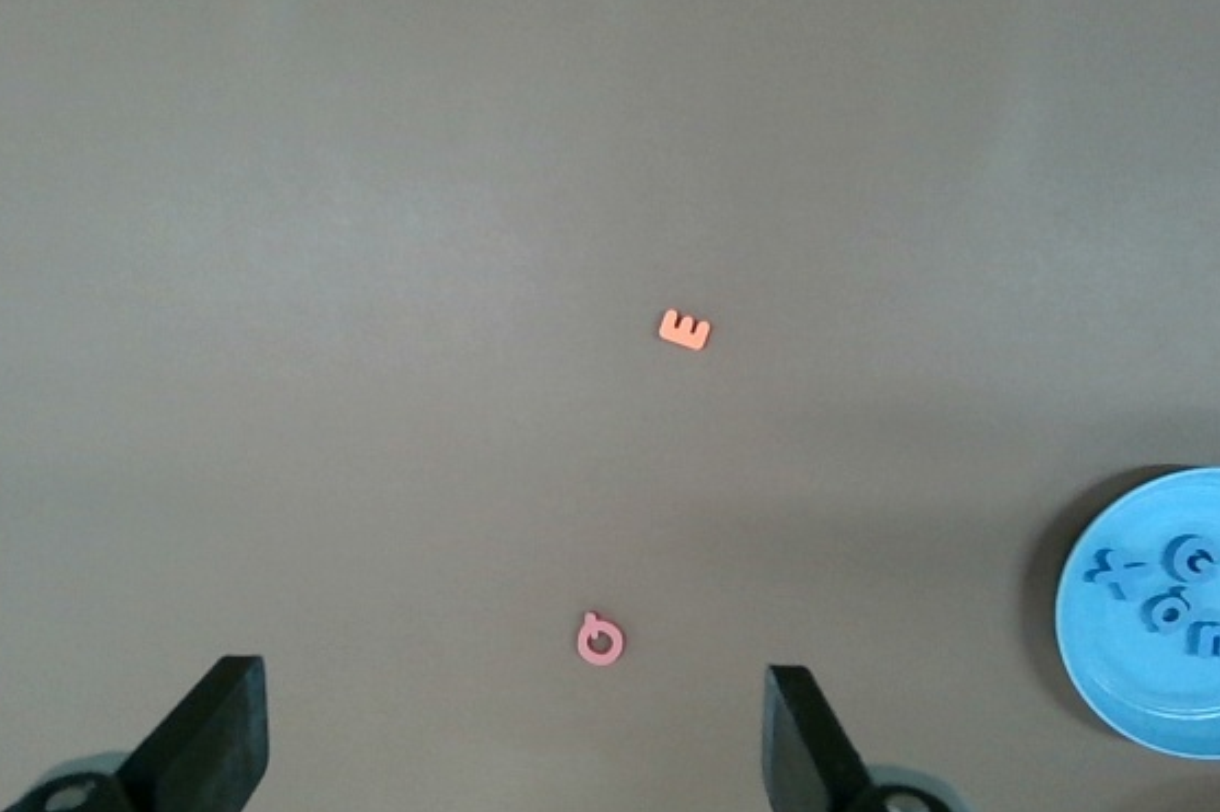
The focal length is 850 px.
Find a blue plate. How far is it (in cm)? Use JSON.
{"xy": [1153, 697], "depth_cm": 58.0}
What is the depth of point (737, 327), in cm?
59.1
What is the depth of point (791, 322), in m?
0.59
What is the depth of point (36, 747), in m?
0.66
